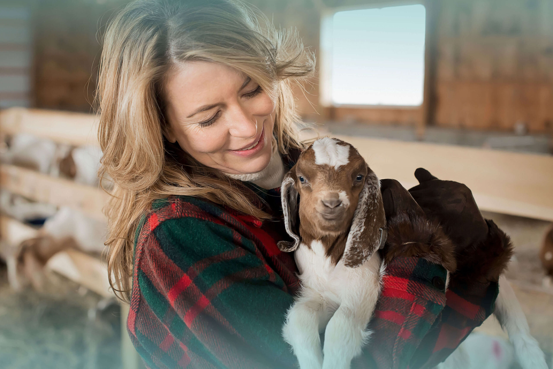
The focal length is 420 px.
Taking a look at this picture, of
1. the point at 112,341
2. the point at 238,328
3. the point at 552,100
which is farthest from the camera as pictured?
the point at 552,100

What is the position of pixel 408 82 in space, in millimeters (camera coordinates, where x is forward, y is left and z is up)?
(538, -170, 131)

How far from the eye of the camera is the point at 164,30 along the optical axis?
21.7 inches

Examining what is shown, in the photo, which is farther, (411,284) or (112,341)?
(112,341)

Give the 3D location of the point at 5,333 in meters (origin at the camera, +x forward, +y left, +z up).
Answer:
(1.72, 1.12, -0.61)

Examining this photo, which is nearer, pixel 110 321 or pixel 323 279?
pixel 323 279

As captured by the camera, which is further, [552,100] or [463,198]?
[552,100]

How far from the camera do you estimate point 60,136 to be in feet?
6.73

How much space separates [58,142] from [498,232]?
7.44 feet

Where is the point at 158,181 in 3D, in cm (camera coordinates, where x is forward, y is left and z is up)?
(60, 17, 0)

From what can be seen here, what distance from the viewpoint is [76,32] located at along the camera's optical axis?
1.16 meters

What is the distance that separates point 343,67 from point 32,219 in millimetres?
2542

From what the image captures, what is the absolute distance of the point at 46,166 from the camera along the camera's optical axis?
7.90ft

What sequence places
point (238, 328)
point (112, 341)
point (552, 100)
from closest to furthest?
point (238, 328)
point (112, 341)
point (552, 100)

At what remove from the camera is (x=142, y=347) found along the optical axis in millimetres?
604

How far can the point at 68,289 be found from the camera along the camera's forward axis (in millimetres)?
2189

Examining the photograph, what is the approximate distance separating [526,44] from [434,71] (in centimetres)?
79

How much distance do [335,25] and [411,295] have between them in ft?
1.30

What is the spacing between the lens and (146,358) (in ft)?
2.00

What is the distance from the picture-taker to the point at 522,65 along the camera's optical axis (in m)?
1.84

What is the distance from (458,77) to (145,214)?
8.81 ft

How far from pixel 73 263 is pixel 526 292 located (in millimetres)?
1872

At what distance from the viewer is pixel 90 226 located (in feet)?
6.79
